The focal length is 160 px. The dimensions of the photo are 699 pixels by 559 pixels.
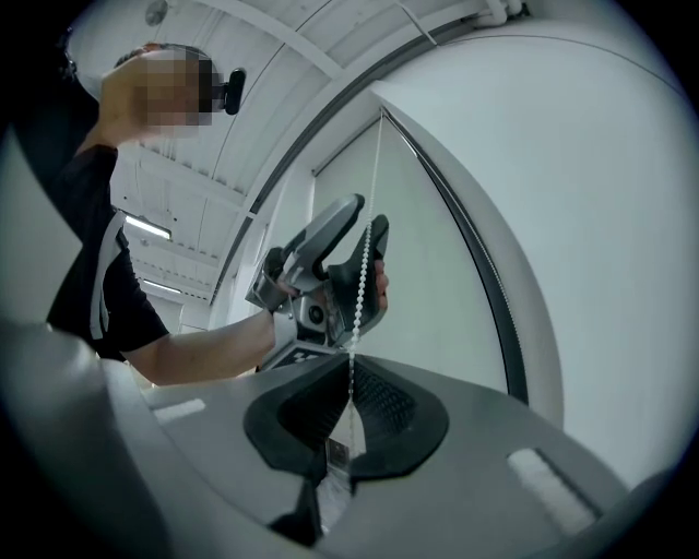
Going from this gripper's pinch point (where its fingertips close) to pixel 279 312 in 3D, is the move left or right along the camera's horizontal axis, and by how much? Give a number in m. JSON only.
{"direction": "left", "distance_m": 0.069}

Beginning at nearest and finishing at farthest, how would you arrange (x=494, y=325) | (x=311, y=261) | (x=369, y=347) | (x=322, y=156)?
(x=311, y=261) < (x=494, y=325) < (x=369, y=347) < (x=322, y=156)

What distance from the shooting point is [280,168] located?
1326 millimetres

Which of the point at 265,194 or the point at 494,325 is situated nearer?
the point at 494,325

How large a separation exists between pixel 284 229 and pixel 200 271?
3844 millimetres

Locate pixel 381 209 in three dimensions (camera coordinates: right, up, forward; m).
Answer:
(0.114, 0.270, 0.628)

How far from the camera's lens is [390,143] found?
2.319ft

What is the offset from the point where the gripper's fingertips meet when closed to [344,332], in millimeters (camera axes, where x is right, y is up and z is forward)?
(-2, -5, 59)

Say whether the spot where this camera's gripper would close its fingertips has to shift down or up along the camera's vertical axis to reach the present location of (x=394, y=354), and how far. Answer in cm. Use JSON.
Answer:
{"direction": "down", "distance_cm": 16.7}

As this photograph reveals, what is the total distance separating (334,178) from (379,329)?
0.954 meters

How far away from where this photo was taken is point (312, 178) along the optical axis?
1187mm

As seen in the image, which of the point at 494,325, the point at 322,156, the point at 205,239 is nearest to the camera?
the point at 494,325

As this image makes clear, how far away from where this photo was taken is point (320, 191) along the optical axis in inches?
41.64

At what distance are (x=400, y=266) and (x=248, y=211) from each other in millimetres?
1893

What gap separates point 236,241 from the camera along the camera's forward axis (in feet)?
7.033

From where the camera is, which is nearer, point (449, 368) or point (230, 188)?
point (449, 368)

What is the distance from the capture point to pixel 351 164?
0.896 m

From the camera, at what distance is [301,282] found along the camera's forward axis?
6.84 inches

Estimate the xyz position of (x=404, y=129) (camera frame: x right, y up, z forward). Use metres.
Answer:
(0.261, 0.751, 0.657)

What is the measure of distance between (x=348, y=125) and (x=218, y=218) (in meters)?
2.084

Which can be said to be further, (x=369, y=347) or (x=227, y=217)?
(x=227, y=217)

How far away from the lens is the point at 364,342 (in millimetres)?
515

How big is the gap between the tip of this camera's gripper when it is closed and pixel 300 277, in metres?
0.096

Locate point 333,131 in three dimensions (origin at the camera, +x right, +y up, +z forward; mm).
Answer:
(-140, 1037, 954)

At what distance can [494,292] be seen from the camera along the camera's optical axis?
0.299m

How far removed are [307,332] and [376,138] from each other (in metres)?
1.110

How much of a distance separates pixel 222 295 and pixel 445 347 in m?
3.327
